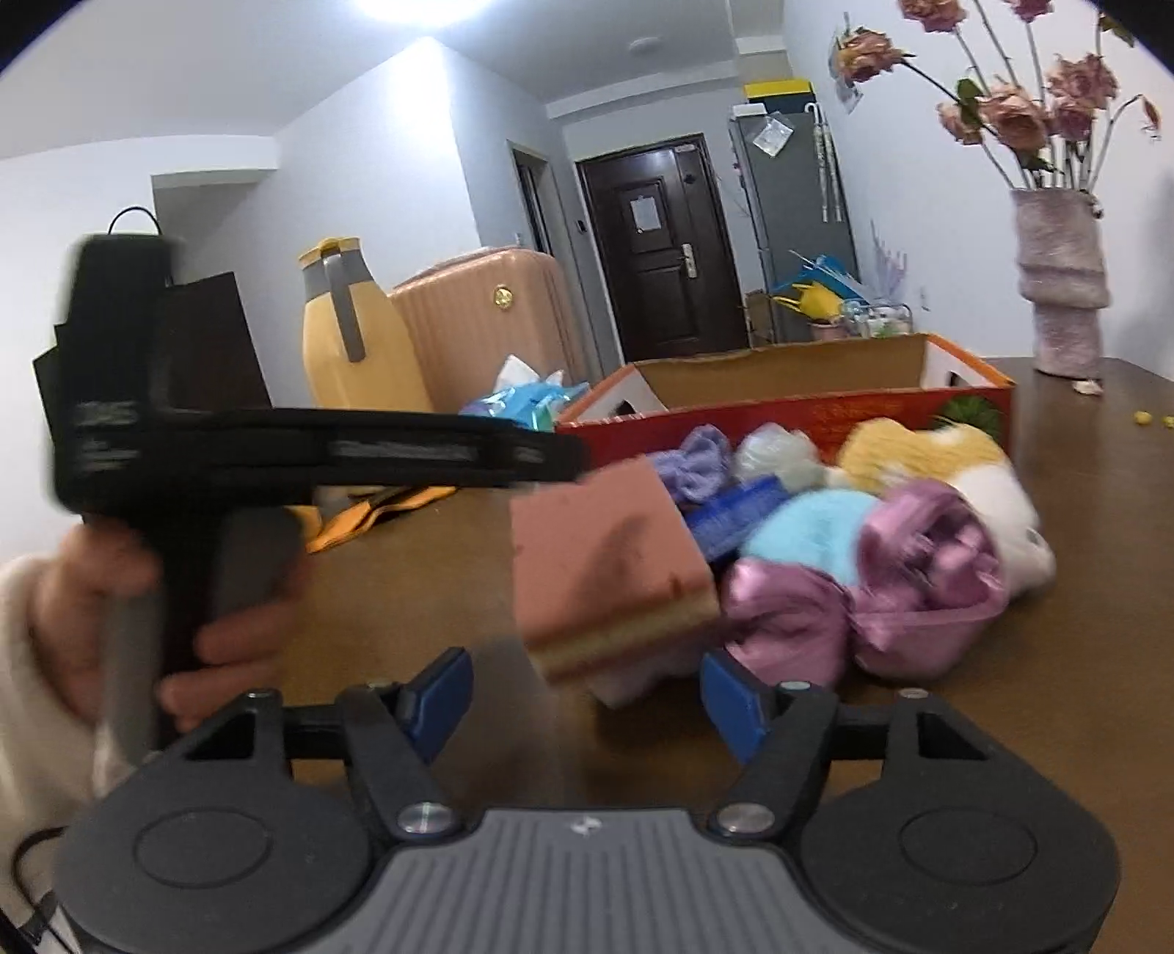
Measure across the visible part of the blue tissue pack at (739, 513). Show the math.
Physical size: about 2.6 cm
Edge pixels: (725, 491), (751, 533)
Size in pixels = sqrt((751 - 725)^2 + (533 - 491)^2) = 49 px
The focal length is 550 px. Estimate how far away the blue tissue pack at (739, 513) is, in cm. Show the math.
Distance from the camera = focal length * physical size / size in pixels = 550 * 2.6 / 49 = 29.2 cm
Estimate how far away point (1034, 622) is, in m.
0.184
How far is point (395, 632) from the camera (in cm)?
31.8
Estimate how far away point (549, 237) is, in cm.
374.2
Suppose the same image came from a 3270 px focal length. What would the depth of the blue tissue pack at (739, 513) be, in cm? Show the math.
Distance from the camera = focal length * physical size / size in pixels = 3270 * 2.6 / 49 = 173.5 cm
